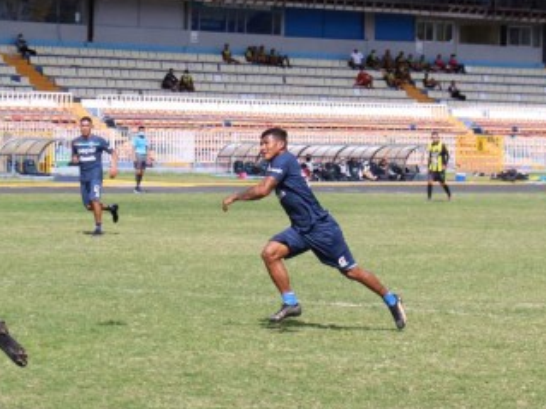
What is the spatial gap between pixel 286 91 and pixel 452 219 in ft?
112

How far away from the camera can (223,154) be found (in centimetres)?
5288

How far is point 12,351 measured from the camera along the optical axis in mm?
9088

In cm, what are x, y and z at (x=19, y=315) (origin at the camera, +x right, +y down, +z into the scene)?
(-232, 102, 1417)

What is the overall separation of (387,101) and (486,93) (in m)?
6.19

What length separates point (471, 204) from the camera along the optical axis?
126 feet

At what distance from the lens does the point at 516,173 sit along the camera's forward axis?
5464cm

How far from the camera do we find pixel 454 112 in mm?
65068

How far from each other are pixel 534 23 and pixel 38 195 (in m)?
44.2

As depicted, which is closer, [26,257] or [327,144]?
[26,257]

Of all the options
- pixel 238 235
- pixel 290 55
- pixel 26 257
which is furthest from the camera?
pixel 290 55

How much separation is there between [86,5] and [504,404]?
58045mm

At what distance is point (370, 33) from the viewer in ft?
244

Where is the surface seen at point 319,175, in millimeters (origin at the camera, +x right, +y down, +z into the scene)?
(1546, -973, 52187)

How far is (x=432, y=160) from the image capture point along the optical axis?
130 ft

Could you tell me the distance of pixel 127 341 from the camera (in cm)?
1250

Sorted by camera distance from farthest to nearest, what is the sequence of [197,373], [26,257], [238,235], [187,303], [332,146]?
[332,146], [238,235], [26,257], [187,303], [197,373]

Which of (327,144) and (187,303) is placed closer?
(187,303)

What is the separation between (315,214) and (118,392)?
167 inches

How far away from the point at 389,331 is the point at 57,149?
120ft

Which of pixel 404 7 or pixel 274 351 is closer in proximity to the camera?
pixel 274 351

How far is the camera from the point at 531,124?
63.8m

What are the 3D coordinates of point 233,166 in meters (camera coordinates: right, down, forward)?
(-1.31, -1.25, 51.91)
